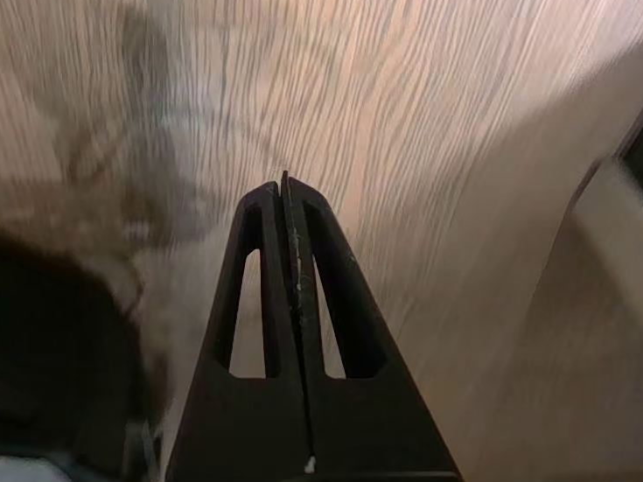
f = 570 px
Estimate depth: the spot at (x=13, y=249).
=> ~52.1 cm.
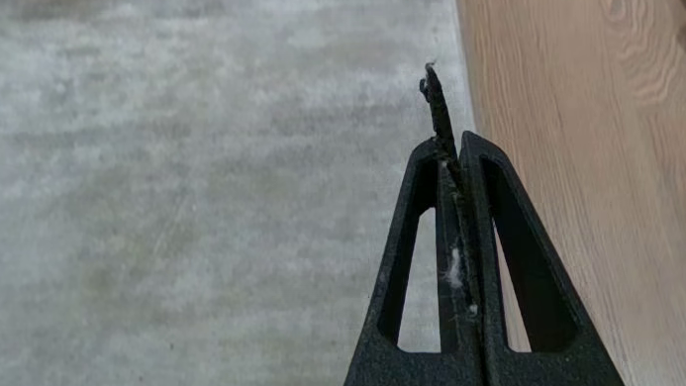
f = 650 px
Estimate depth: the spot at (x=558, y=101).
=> ~100.4 cm.
